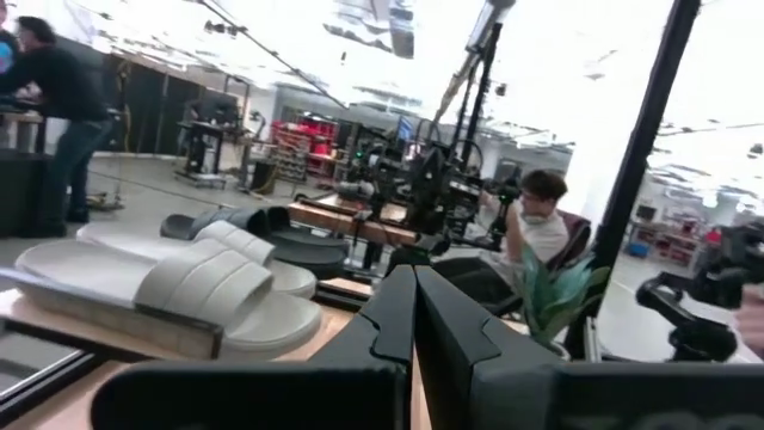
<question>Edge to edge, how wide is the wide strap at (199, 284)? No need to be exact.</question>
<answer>4 in</answer>
